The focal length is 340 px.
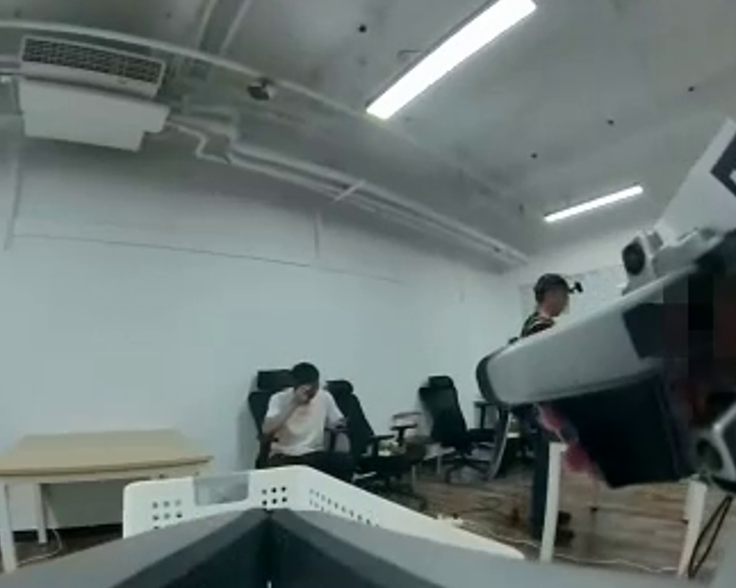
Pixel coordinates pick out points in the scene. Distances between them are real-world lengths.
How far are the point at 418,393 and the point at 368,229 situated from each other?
75.58 inches

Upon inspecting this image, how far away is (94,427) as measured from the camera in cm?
167.7

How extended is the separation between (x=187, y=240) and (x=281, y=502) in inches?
99.72

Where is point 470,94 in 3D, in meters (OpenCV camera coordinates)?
(1.097, -1.978, 3.405)

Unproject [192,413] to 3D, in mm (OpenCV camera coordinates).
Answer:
(-1256, 877, 2184)

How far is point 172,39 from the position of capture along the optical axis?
1.912 m

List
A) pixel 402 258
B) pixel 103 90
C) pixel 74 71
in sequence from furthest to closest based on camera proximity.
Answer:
pixel 402 258, pixel 103 90, pixel 74 71

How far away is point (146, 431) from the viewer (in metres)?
1.841

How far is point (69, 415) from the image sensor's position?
1576 mm

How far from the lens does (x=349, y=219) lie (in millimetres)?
3768

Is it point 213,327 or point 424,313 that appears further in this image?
point 424,313

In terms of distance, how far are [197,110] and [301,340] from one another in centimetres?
204.6

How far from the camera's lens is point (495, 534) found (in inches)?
82.89

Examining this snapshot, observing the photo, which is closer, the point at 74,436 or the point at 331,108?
the point at 74,436

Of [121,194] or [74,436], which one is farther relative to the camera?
[121,194]

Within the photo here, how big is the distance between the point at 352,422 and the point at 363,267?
63.39 inches

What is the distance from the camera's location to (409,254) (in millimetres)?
4331

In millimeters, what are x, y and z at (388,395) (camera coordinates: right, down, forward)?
(241, 1048, 3585)

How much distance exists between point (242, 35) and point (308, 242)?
186.3 cm

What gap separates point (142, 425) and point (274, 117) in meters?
2.646

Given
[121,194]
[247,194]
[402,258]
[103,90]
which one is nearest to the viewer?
[103,90]

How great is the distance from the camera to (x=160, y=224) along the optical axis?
2336mm

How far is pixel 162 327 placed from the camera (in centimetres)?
217.9
